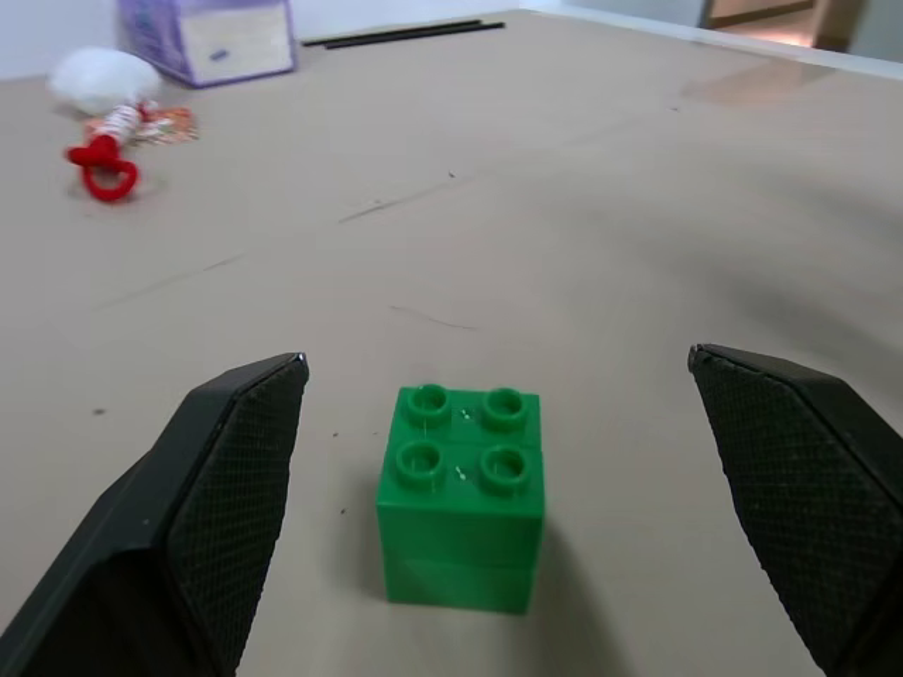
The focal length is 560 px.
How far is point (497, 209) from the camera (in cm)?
27.5
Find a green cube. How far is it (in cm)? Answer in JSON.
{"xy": [462, 494], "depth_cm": 10.7}
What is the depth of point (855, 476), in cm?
6.3
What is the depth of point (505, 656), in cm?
11.7
